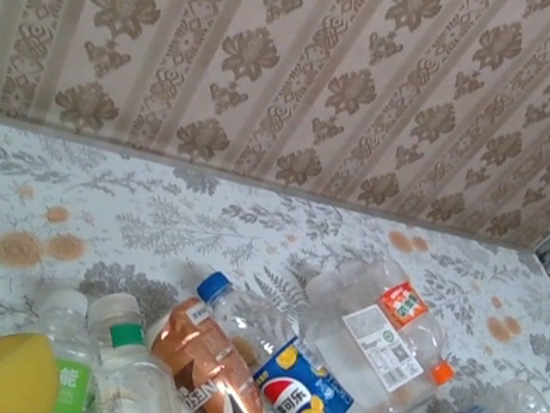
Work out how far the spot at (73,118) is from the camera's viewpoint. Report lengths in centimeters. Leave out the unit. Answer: 64.1
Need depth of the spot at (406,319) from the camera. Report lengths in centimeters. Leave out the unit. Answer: 61.0
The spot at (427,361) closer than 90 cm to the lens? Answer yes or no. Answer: Yes
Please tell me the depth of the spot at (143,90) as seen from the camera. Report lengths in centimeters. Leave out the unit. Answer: 62.6
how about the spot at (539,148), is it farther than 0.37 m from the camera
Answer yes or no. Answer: Yes
